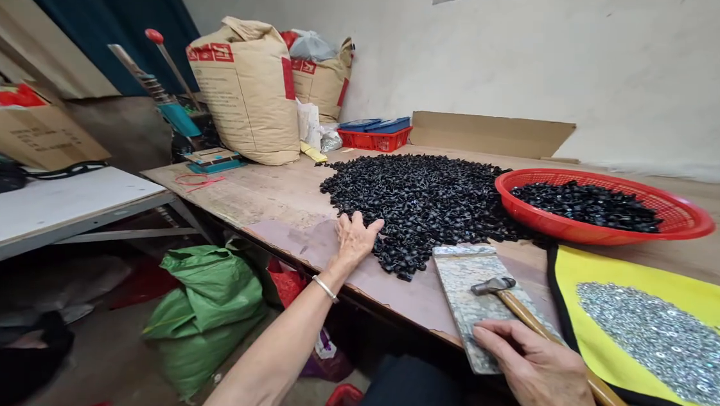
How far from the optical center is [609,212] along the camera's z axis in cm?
39.7

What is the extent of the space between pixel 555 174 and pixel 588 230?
0.277m

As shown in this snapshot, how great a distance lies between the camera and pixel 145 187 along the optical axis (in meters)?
0.701

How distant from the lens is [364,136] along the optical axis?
0.971 meters

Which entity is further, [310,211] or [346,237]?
[310,211]

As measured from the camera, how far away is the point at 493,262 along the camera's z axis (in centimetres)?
33.5

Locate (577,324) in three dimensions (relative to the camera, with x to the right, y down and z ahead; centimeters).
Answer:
(27.3, 20.1, 23.6)

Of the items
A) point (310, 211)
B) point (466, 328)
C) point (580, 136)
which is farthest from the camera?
point (580, 136)

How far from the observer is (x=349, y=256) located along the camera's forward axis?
0.315m

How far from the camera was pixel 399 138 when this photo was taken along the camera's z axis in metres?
0.988

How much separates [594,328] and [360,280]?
0.992ft

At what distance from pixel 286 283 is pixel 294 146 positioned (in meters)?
0.725

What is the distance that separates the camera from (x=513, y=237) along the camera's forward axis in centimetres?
40.4

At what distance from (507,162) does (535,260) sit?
62.4 centimetres

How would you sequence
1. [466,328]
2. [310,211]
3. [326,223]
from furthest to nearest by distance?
[310,211] > [326,223] > [466,328]

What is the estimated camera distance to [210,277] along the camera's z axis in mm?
605

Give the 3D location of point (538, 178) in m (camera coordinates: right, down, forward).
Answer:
(0.459, -0.083, 0.519)

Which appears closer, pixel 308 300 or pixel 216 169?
pixel 308 300

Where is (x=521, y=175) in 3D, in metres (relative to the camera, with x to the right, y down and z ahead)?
(0.409, -0.089, 0.510)

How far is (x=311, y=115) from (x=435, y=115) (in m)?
0.555

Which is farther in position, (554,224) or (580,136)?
(580,136)

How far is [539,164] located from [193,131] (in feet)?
4.338

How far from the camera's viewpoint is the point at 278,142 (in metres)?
0.832
